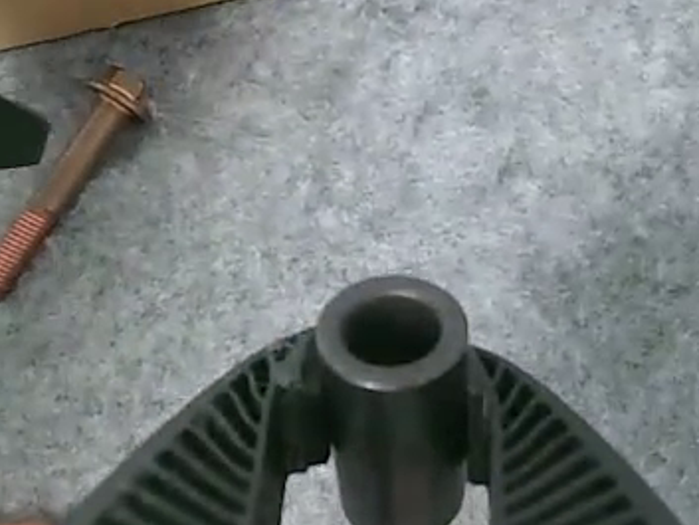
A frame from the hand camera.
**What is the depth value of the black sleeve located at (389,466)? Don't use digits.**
Twelve centimetres.

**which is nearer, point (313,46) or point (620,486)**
Point (620,486).

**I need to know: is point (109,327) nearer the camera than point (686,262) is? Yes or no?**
No.

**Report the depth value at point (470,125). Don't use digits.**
Twenty-five centimetres.

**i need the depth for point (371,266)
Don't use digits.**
Twenty-four centimetres.

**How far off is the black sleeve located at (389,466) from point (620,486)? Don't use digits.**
Four centimetres.

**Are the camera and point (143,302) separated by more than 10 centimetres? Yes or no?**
Yes.

